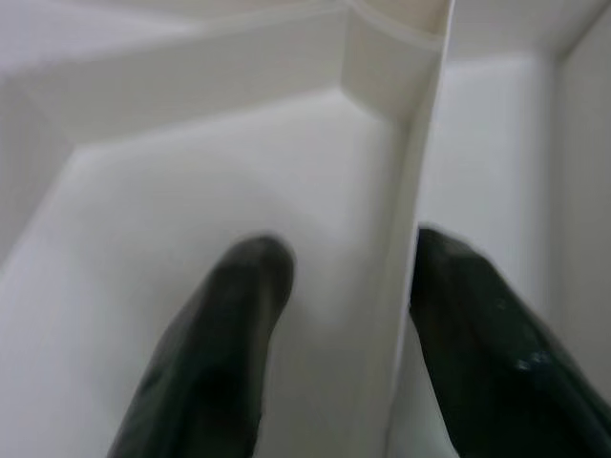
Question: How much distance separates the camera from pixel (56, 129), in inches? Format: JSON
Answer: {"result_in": 5.4}

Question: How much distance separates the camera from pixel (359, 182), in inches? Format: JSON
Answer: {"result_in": 5.1}

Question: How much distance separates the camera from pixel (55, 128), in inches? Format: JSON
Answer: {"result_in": 5.4}

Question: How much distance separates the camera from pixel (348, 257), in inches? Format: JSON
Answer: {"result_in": 4.5}

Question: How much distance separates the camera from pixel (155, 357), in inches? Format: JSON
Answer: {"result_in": 2.5}

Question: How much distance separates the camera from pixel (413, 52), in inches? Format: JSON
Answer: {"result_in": 4.8}

